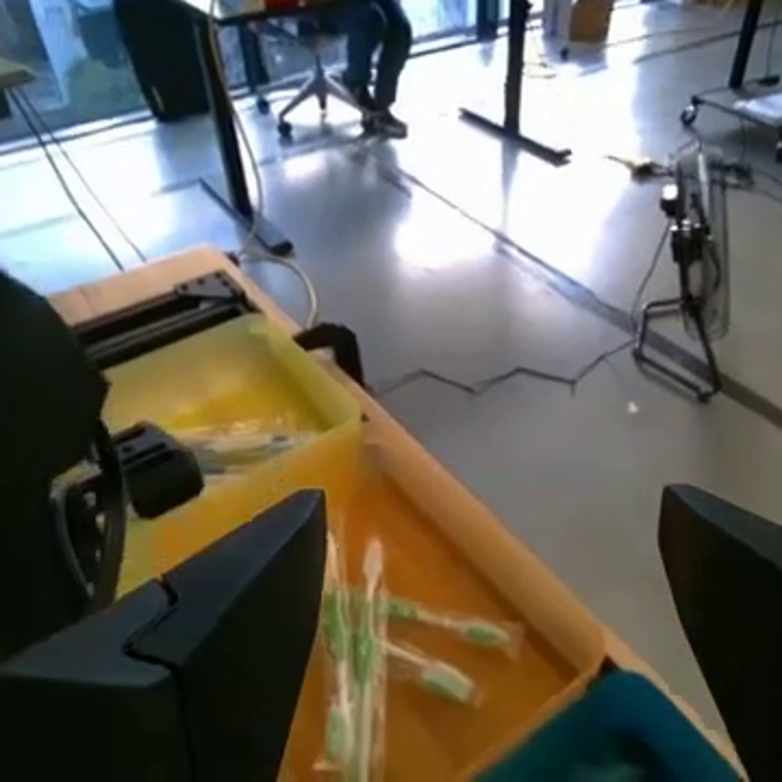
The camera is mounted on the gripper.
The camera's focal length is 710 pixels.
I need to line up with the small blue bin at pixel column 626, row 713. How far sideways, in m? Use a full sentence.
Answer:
For the fingers to line up with the small blue bin at pixel column 626, row 713, the hand should shift 0.094 m right.
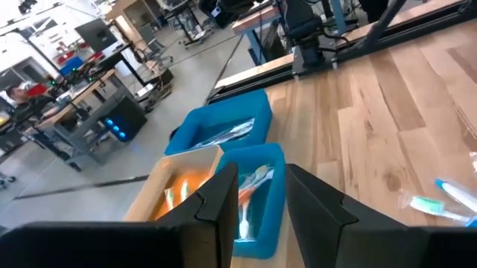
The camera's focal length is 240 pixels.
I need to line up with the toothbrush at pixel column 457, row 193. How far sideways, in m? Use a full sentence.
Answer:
For the fingers to line up with the toothbrush at pixel column 457, row 193, the hand should shift 0.251 m right.
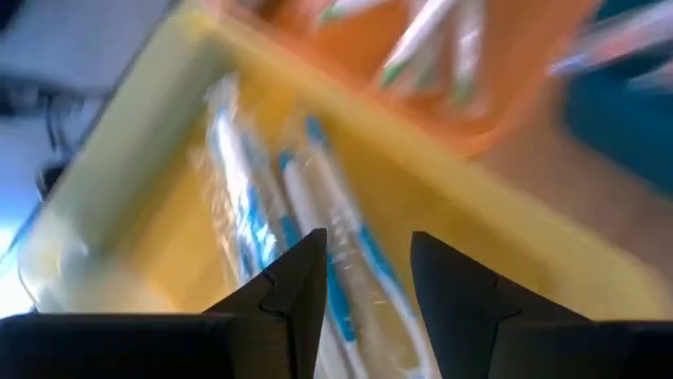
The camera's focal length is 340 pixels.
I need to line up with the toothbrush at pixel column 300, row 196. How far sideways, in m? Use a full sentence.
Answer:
For the fingers to line up with the toothbrush at pixel column 300, row 196, the hand should shift 0.033 m left.
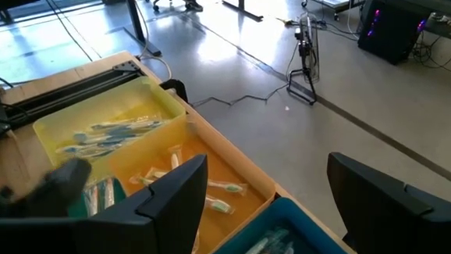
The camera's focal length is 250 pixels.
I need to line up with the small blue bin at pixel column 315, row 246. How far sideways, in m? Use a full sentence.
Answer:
For the fingers to line up with the small blue bin at pixel column 315, row 246, the hand should shift 0.093 m right.
